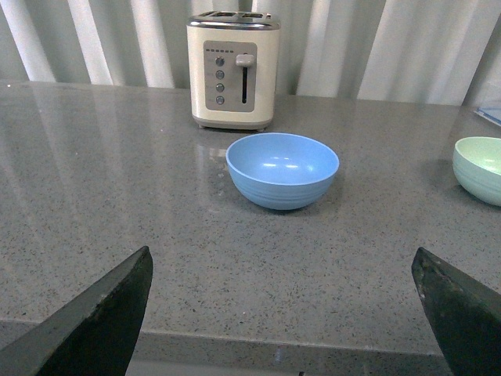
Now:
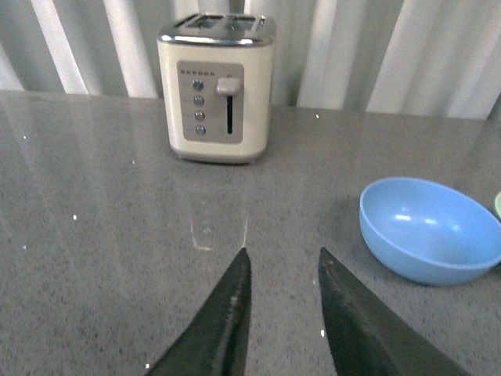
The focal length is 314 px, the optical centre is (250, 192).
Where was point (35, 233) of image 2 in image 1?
[90, 174]
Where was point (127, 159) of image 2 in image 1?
[154, 129]
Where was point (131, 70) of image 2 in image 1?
[152, 62]
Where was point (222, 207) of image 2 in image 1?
hidden
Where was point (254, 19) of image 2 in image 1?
[261, 15]
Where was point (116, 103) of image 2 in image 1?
[138, 91]
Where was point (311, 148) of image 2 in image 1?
[310, 124]
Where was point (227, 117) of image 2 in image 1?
[242, 89]
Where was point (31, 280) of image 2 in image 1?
[95, 199]
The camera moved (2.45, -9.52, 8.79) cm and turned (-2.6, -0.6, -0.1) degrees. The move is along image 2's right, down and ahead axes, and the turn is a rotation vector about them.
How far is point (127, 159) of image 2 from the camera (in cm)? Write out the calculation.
Same point in image 1: (154, 129)
Lens distortion: small
Without the rotation = (154, 129) rotated by (2.6, 0.6, 0.1) degrees = (157, 114)
Shift in y = 114 - 159 = -45 px
Pixels from centre = 114 - 192 = -78 px
Depth = (focal length * move down - pixels from centre * move ahead) / shift = (314 * (-9.52) - (-78) * 8.79) / (-45) = (-2989.28 - (-685.62)) / (-45) = -2303.66 / (-45) = 51.2 cm
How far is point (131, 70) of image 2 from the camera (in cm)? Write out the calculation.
Same point in image 1: (152, 62)
Lens distortion: small
Without the rotation = (152, 62) rotated by (2.6, 0.6, 0.1) degrees = (154, 45)
Shift in y = 45 - 70 = -25 px
Pixels from centre = 45 - 192 = -147 px
Depth = (focal length * move down - pixels from centre * move ahead) / shift = (314 * (-9.52) - (-147) * 8.79) / (-25) = (-2989.28 - (-1292.13)) / (-25) = -1697.15 / (-25) = 67.9 cm
